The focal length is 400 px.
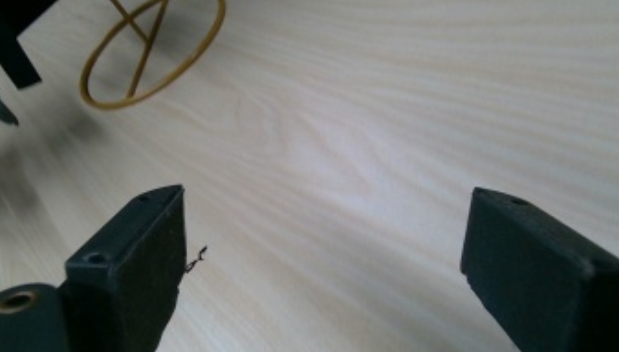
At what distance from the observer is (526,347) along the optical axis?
78 millimetres

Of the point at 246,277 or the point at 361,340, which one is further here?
the point at 246,277

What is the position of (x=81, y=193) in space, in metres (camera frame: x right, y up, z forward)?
(-0.167, -0.013, 0.280)

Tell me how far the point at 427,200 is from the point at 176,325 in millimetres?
133

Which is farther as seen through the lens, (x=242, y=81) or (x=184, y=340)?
(x=242, y=81)

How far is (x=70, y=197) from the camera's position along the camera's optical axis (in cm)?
28.3

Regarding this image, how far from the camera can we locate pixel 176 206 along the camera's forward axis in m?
0.087

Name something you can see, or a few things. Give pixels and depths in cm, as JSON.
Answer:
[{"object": "table", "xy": [411, 98], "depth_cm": 21.0}]

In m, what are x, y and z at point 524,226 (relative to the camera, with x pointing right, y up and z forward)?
(0.041, -0.010, 0.079)

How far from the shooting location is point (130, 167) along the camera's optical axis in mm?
273

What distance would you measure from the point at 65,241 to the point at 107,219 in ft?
0.119

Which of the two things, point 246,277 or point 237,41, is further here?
point 237,41

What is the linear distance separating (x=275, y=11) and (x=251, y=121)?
0.107 m

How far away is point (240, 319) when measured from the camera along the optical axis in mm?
180

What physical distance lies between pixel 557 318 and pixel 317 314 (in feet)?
0.365

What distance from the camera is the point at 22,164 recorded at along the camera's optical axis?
13.30 inches

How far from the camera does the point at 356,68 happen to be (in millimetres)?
236

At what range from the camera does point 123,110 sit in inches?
12.51
